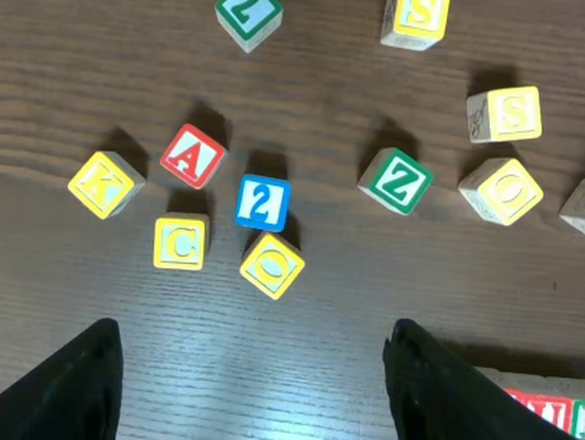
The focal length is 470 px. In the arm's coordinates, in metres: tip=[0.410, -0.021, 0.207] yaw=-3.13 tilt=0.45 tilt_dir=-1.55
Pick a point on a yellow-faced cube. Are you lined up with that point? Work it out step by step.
Yellow-faced cube: at (273, 264)
Where the gripper would land: (248, 229)
Gap right in the picture ≈ 0.015 m
Gap up in the picture ≈ -0.017 m
Picture right, in the arm's axes = (cos(yaw), sin(yaw)) = (cos(-3.13), sin(-3.13)) = (-1.000, -0.012)
Picture up, in the arm's axes = (-sin(yaw), cos(yaw)) = (0.012, -1.000)
Move = gap right × picture right + gap up × picture up = 0.015 × (-1.000, -0.012) + (-0.017) × (0.012, -1.000) = (-0.015, 0.017) m
Target = tip + move = (0.410, -0.021) + (-0.015, 0.017) = (0.395, -0.004) m
Distance to move = √((-0.015)² + 0.017²) = 0.023 m
Lined up (within 0.02 m)? 0.023 ≥ 0.02, so no
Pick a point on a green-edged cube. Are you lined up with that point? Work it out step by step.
Green-edged cube: at (395, 181)
Where the gripper would land: (248, 229)
Gap right in the picture ≈ 0.086 m
Gap up in the picture ≈ 0.033 m
Picture right, in the arm's axes = (cos(yaw), sin(yaw)) = (cos(-3.13), sin(-3.13)) = (-1.000, -0.012)
Picture up, in the arm's axes = (-sin(yaw), cos(yaw)) = (0.012, -1.000)
Move = gap right × picture right + gap up × picture up = 0.086 × (-1.000, -0.012) + 0.033 × (0.012, -1.000) = (-0.086, -0.034) m
Target = tip + move = (0.410, -0.021) + (-0.086, -0.034) = (0.324, -0.055) m
Distance to move = √((-0.086)² + (-0.034)²) = 0.092 m
Lined up (within 0.02 m)? 0.092 ≥ 0.02, so no
